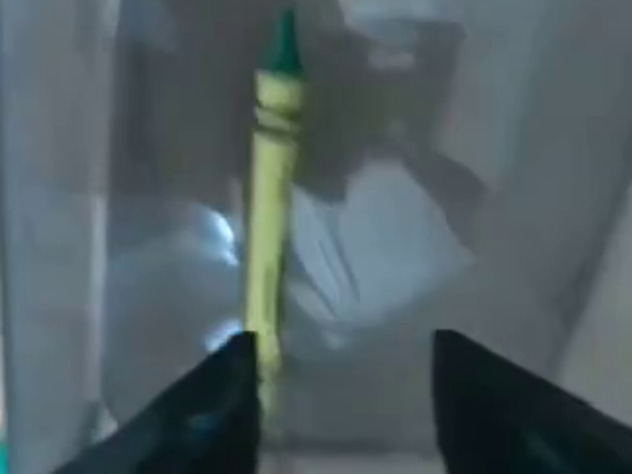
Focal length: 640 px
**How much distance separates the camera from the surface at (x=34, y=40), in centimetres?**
~12.3 cm

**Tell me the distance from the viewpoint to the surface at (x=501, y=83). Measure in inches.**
~5.5 in

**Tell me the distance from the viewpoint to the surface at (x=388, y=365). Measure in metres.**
~0.165 m

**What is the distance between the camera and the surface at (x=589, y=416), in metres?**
~0.075 m

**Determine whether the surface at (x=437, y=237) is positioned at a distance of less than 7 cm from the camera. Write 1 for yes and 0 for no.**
0

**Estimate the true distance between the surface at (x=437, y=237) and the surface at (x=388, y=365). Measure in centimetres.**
~3.7 cm

